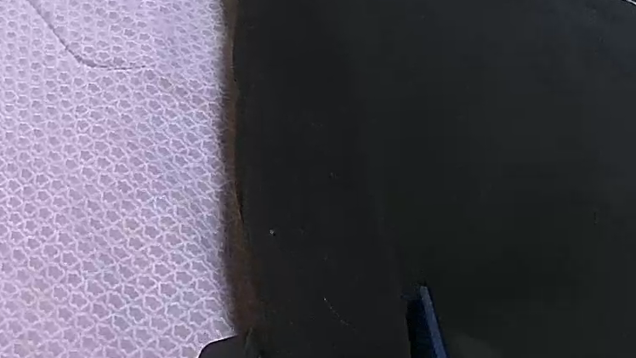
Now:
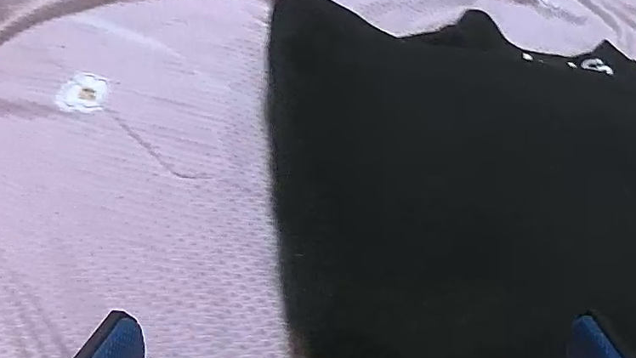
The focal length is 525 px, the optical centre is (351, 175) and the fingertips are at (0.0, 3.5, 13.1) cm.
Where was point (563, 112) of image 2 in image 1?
[595, 49]
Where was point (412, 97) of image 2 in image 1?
out of view
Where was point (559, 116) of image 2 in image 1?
[591, 53]
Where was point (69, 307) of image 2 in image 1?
out of view
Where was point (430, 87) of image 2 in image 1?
out of view
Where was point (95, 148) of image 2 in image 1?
out of view
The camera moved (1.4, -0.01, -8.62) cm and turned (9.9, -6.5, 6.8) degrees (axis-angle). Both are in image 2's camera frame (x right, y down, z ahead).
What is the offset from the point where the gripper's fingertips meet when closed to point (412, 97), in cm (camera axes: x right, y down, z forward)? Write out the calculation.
In image 1: out of view, so can't triangulate
Depth by eye ≈ 29.2 cm
Right of the camera = (x - centre x) · depth / focal length = (412 - 351) · 29.2 / 525 = 3.4 cm
Down from the camera = (y - centre y) · depth / focal length = (97 - 175) · 29.2 / 525 = -4.3 cm
Offset = (right, down, depth) - fingertips = (3.4, -4.3, 29.2) - (0.0, 3.5, 13.1) = (3.4, -7.8, 16.1) cm
If I closed now, would that point be between the fingertips? no
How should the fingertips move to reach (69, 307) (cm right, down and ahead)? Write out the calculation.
In image 1: out of view, so can't triangulate
Depth by eye ≈ 18.5 cm
Right of the camera ≈ -11.4 cm
Down from the camera ≈ 5.3 cm
Offset = (right, down, depth) - fingertips = (-11.4, 5.3, 18.5) - (0.0, 3.5, 13.1) = (-11.4, 1.8, 5.4) cm
If I closed now, would that point be between the fingertips? no
